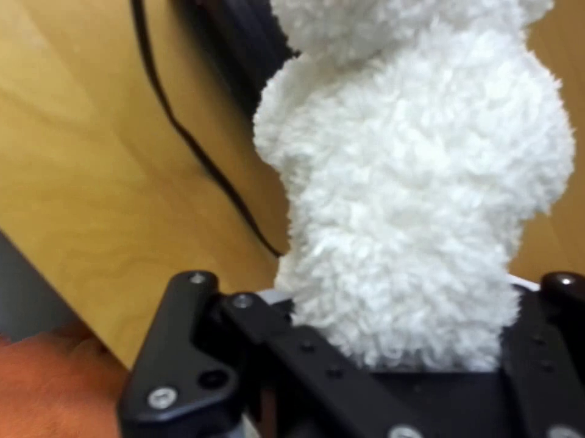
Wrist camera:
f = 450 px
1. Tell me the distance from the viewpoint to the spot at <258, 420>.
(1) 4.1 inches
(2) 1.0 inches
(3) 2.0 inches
1
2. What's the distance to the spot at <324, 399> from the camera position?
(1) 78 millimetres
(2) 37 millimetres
1
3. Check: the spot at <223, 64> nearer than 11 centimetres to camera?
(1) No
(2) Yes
1
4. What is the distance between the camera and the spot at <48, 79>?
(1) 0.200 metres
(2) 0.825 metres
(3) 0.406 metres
1
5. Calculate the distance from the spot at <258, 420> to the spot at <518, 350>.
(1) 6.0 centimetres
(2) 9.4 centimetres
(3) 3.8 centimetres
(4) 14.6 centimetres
1
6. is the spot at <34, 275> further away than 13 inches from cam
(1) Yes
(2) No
1
